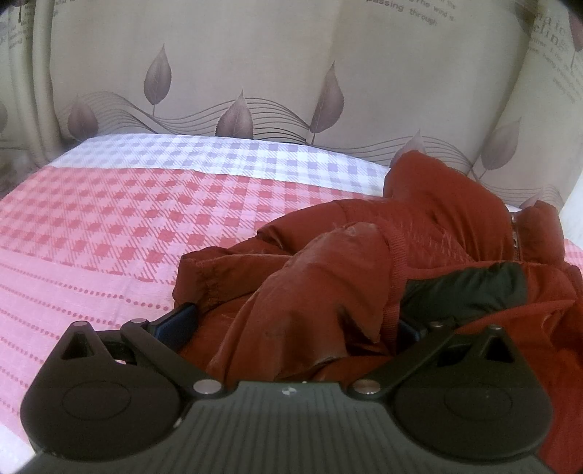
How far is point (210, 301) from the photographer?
129mm

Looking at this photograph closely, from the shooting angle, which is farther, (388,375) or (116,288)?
(116,288)

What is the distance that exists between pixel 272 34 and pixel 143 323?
1.091 ft

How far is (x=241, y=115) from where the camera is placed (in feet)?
1.106

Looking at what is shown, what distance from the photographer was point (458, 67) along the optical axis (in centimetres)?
22.5

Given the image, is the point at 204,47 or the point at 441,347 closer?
the point at 441,347

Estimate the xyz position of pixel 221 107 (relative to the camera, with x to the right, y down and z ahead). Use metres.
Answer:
(-0.091, -0.189, 0.333)

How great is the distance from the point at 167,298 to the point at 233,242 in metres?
0.069

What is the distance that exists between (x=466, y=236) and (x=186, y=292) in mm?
199

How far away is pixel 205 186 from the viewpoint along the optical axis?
0.259 m

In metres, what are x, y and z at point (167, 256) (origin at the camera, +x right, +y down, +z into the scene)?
(-0.087, 0.008, 0.183)

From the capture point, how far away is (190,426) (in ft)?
0.148

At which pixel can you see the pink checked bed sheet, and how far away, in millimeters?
(109, 226), 198 millimeters

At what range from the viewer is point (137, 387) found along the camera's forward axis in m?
0.054

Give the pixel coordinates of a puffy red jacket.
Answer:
(364,291)

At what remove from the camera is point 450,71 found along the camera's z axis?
23.1cm

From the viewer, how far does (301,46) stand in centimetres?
26.0

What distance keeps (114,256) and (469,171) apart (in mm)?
436

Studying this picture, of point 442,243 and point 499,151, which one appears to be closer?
point 442,243
